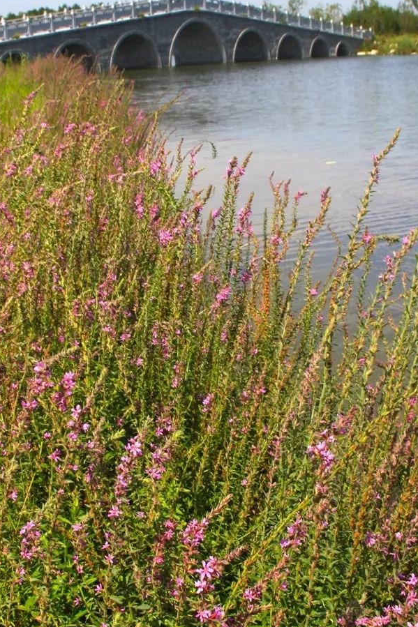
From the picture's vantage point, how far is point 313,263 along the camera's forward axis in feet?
28.4

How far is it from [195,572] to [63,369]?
1.27 metres

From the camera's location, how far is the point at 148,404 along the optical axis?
3.20m

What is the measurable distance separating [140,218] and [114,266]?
0.90 metres

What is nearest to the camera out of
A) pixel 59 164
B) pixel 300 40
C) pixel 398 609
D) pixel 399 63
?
pixel 398 609

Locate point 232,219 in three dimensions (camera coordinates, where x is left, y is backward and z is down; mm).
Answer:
(-118, -4353, -486)

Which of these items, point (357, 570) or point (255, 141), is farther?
point (255, 141)

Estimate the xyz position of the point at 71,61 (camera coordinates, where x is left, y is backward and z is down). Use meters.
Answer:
(3.62, -21.91, -6.63)

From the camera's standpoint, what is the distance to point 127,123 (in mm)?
11931

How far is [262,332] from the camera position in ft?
12.7

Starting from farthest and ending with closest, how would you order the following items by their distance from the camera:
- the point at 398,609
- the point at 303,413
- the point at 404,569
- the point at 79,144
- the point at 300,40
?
the point at 300,40
the point at 79,144
the point at 303,413
the point at 404,569
the point at 398,609

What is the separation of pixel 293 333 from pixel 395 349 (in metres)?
0.89

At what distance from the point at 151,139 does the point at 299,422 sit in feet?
15.4

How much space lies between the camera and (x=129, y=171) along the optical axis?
4700 millimetres

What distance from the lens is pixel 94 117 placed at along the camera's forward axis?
8548mm

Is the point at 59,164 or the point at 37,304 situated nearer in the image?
the point at 37,304

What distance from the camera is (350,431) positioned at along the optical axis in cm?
252

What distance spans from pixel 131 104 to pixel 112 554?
17648mm

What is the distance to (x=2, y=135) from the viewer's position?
8.84 meters

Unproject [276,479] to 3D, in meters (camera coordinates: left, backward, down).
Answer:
(-0.23, -3.00, 0.58)

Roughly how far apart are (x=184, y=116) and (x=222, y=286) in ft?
66.0

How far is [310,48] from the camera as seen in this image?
6860 cm

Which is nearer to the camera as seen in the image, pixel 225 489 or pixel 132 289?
pixel 225 489
